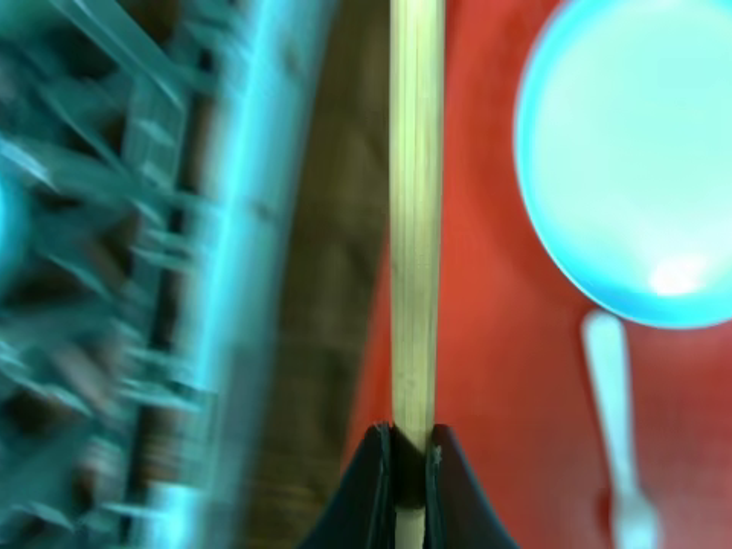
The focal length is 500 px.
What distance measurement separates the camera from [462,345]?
0.253 metres

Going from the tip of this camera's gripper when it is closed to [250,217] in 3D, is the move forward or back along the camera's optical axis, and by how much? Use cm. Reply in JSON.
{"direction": "forward", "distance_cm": 13.7}

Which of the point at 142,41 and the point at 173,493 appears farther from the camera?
the point at 173,493

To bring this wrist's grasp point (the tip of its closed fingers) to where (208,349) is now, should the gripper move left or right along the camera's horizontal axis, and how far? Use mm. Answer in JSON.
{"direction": "left", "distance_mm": 78}

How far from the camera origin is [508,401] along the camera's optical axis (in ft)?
0.844

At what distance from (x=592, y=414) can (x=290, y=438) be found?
6.38 inches

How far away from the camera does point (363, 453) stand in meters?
0.080

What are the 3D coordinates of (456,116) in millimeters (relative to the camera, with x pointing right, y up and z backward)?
(46, 79, -244)

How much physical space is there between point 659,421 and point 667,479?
0.117ft

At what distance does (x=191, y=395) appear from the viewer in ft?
0.752

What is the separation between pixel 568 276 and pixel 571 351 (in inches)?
1.61

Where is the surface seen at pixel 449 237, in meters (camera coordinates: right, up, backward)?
(0.042, 0.019, -0.248)

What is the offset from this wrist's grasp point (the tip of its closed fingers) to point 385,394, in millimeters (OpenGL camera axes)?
(2, -26, -155)

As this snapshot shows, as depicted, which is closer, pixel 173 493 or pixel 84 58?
pixel 84 58

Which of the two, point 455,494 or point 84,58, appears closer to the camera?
point 455,494

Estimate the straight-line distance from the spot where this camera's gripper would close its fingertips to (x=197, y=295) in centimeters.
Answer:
15.9

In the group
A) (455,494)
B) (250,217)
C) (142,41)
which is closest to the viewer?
(455,494)

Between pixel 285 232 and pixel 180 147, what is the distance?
0.192 feet

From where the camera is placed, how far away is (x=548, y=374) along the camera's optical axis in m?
0.258

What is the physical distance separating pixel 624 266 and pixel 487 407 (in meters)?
0.106

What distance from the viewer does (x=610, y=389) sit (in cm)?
25.5

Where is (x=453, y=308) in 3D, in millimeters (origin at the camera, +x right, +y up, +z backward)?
(45, -18, -251)

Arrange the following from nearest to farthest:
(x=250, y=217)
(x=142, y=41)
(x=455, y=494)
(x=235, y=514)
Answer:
(x=455, y=494), (x=142, y=41), (x=250, y=217), (x=235, y=514)

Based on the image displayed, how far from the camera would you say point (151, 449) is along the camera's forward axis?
23.5cm

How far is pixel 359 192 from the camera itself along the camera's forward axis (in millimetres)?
244

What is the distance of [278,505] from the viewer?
25.2cm
